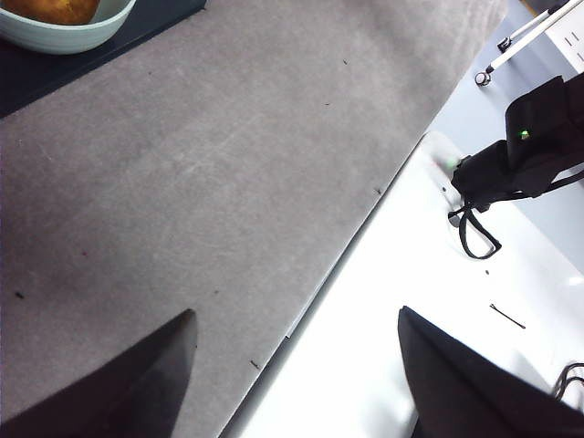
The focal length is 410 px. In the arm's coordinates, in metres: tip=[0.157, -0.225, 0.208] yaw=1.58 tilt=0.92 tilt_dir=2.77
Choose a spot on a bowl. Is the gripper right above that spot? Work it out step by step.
Bowl: pixel (65, 37)
Spot straight below the gripper: (174, 383)
Gap right in the image ≈ -0.108 m
Gap up in the image ≈ 0.199 m
Image right, in the arm's axes = (cos(yaw), sin(yaw)) = (cos(1.58), sin(1.58)) = (-0.009, 1.000)
Image up, in the arm's axes = (-sin(yaw), cos(yaw)) = (-1.000, -0.009)
Move = gap right × image right + gap up × image up = -0.108 × (-0.009, 1.000) + 0.199 × (-1.000, -0.009) = (-0.198, -0.110) m
New position = tip + move = (0.157, -0.225) + (-0.198, -0.110) = (-0.041, -0.335) m
Length of the move = √((-0.198)² + (-0.110)²) = 0.227 m
Lined up (within 0.02 m)? 0.227 ≥ 0.02, so no
